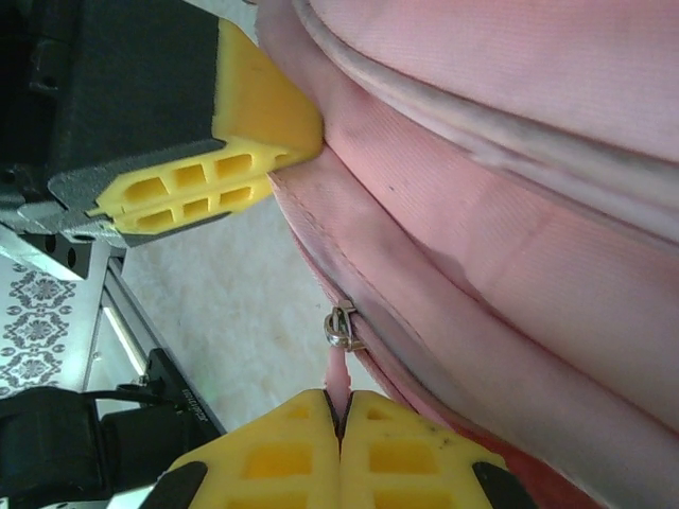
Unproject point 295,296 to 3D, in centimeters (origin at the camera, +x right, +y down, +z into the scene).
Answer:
(-2.9, 2.5, 27.6)

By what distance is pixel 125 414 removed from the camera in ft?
1.08

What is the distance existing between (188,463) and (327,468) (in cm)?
2.1

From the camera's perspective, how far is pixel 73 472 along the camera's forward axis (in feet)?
0.88

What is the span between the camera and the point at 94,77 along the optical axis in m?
0.09

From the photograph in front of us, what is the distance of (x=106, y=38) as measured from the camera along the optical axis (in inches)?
3.72

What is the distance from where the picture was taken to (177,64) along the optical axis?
9.8 centimetres

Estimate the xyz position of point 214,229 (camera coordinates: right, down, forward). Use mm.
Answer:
(-108, -26, 362)

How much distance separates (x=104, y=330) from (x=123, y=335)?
0.256 ft

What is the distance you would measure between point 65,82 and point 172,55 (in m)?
0.02

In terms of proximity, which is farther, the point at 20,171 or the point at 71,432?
the point at 71,432

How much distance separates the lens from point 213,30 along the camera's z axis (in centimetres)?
10.3

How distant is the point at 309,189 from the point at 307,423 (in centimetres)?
6.4

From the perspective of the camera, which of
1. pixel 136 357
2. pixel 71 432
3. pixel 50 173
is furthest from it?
pixel 136 357

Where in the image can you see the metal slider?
(343, 327)

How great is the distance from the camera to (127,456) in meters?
0.31

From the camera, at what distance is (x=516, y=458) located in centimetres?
8.7

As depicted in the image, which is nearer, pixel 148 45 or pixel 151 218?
pixel 148 45
